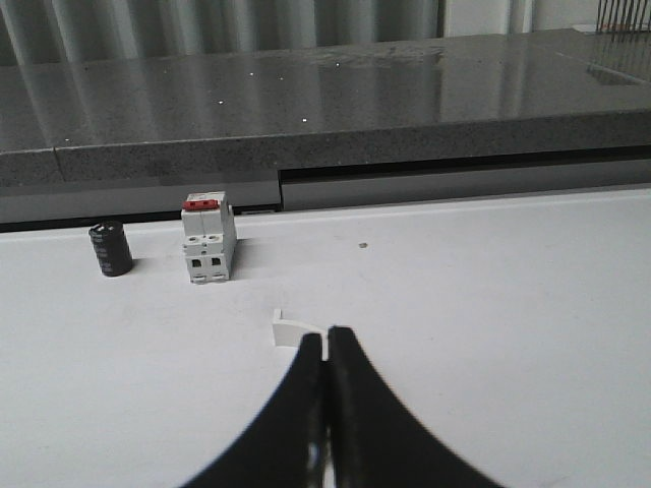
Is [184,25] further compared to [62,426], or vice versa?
[184,25]

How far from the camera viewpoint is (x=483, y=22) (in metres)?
1.022

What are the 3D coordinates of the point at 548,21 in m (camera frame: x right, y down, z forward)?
(0.467, -0.434, 1.043)

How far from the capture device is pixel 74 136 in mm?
558

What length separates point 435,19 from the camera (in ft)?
3.315

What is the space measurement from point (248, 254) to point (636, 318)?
0.340 metres

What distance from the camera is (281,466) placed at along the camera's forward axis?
6.5 centimetres

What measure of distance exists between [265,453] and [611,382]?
13.40 inches

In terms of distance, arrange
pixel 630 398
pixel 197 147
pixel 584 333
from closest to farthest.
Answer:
pixel 630 398 < pixel 584 333 < pixel 197 147

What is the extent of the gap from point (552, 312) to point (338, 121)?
29.7 centimetres

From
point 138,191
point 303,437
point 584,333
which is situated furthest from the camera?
point 138,191

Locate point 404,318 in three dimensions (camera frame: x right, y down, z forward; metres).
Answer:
(0.066, 0.070, 0.404)

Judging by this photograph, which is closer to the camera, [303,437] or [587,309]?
[303,437]

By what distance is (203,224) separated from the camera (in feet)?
1.487

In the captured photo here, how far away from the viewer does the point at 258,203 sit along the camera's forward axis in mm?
572

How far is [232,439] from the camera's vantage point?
1.024 ft

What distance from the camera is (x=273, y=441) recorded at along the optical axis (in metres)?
0.071

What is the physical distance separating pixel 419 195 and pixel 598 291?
0.730 ft

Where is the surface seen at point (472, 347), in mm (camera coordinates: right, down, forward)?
(111, 85, 371)

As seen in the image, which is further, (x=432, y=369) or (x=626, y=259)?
(x=626, y=259)

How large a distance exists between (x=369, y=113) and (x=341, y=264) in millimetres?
202

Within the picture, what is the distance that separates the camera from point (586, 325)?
386 mm

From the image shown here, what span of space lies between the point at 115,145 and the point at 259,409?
33.1 centimetres
